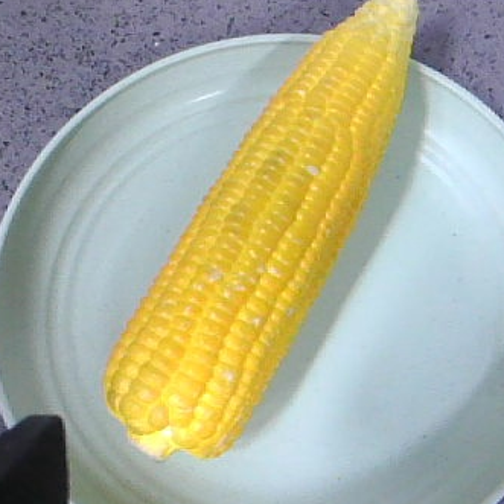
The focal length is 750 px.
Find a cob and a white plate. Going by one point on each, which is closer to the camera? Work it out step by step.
Cob: pixel (201, 347), depth ≈ 21.6 cm
White plate: pixel (384, 439), depth ≈ 25.2 cm
Comparison: 21.6 < 25.2
Answer: cob
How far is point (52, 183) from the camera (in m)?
0.272
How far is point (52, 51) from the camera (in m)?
0.320
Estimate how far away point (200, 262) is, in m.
0.224
